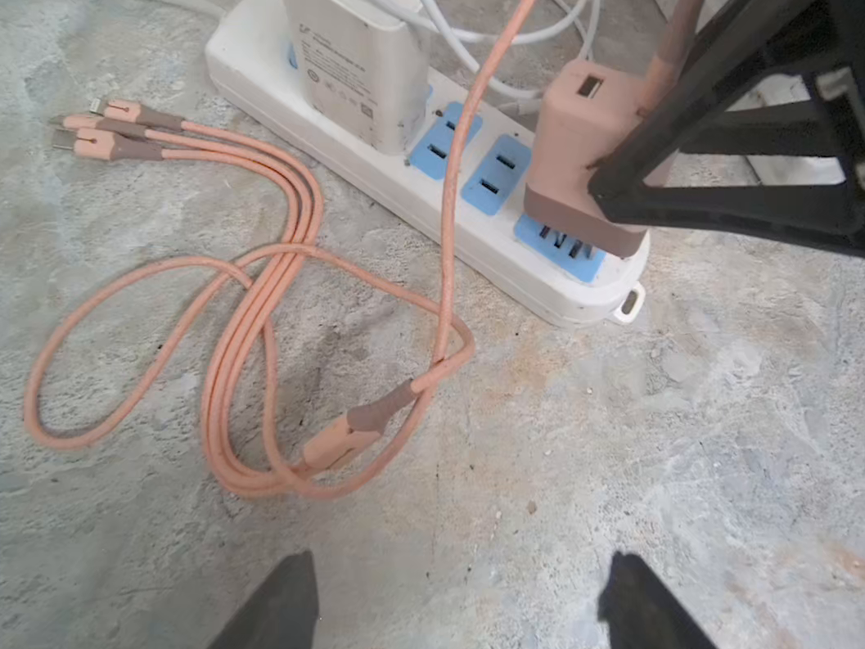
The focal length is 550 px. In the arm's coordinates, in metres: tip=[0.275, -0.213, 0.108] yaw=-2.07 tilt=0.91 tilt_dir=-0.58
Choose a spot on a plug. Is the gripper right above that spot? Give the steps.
Plug: pixel (595, 96)
Going straight down, the gripper lands at: (424, 564)
Gap right in the picture ~ 0.042 m
Gap up in the picture ~ 0.113 m
Picture right, in the arm's axes = (cos(yaw), sin(yaw)) = (cos(-2.07), sin(-2.07)) = (-0.479, -0.878)
Picture up, in the arm's axes = (-sin(yaw), cos(yaw)) = (0.878, -0.479)
Move = gap right * picture right + gap up * picture up = 0.042 * (-0.479, -0.878) + 0.113 * (0.878, -0.479) = (0.079, -0.091) m
Goal = tip + move = (0.275, -0.213) + (0.079, -0.091) = (0.354, -0.304) m
Length of the move = sqrt(0.079**2 + (-0.091)**2) = 0.121 m
Lined up (within 0.02 m)? 0.121 >= 0.02, so no
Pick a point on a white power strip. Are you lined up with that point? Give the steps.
White power strip: pixel (256, 76)
Going straight down, the gripper lands at: (424, 564)
Gap right in the picture ~ -0.071 m
Gap up in the picture ~ 0.161 m
Picture right, in the arm's axes = (cos(yaw), sin(yaw)) = (cos(-2.07), sin(-2.07)) = (-0.479, -0.878)
Picture up, in the arm's axes = (-sin(yaw), cos(yaw)) = (0.878, -0.479)
Move = gap right * picture right + gap up * picture up = -0.071 * (-0.479, -0.878) + 0.161 * (0.878, -0.479) = (0.175, -0.015) m
Goal = tip + move = (0.275, -0.213) + (0.175, -0.015) = (0.450, -0.228) m
Length of the move = sqrt(0.175**2 + (-0.015)**2) = 0.176 m
Lined up (within 0.02 m)? 0.176 >= 0.02, so no
